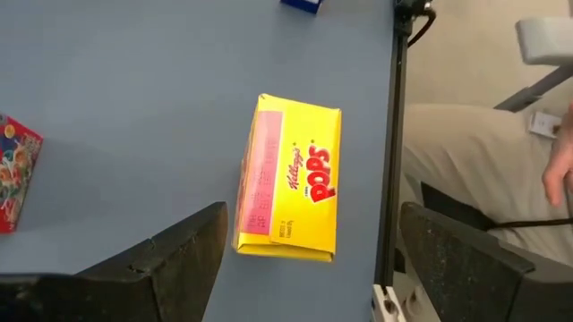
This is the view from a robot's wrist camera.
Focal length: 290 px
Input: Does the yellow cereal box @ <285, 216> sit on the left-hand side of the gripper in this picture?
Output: Yes
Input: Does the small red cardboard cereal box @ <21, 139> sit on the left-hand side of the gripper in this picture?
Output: Yes
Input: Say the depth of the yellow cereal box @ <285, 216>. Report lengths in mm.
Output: 113 mm
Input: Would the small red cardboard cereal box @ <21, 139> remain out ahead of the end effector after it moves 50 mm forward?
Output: Yes
